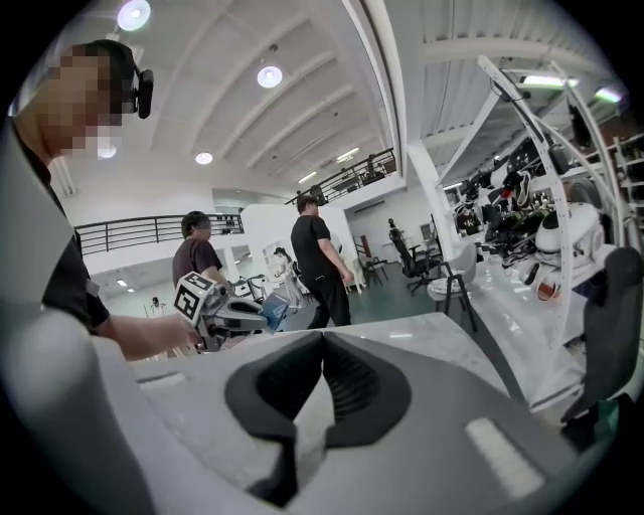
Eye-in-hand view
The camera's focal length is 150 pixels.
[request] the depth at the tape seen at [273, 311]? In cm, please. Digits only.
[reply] 30
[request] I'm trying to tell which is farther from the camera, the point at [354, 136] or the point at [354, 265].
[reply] point at [354, 136]
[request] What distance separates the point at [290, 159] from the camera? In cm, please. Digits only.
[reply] 688
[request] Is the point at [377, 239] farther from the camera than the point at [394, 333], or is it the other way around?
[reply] point at [377, 239]
